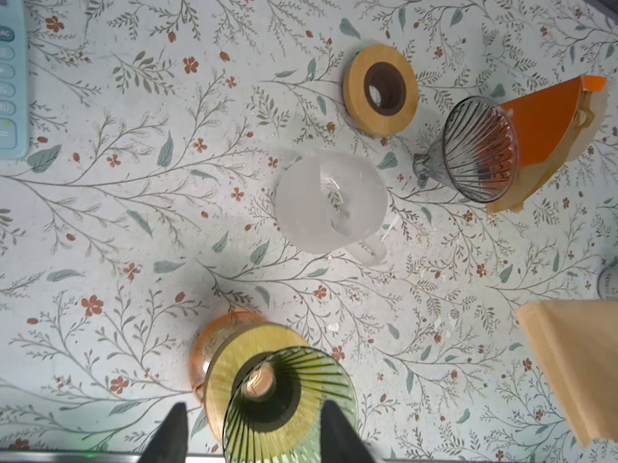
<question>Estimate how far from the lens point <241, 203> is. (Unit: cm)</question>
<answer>35.1 cm</answer>
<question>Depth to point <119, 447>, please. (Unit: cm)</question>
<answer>28.7 cm</answer>
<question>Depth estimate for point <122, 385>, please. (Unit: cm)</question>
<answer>28.9 cm</answer>
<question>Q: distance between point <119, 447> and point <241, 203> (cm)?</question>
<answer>26.0 cm</answer>
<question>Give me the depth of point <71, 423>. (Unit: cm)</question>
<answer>26.8 cm</answer>
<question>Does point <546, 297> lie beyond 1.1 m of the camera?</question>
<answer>No</answer>
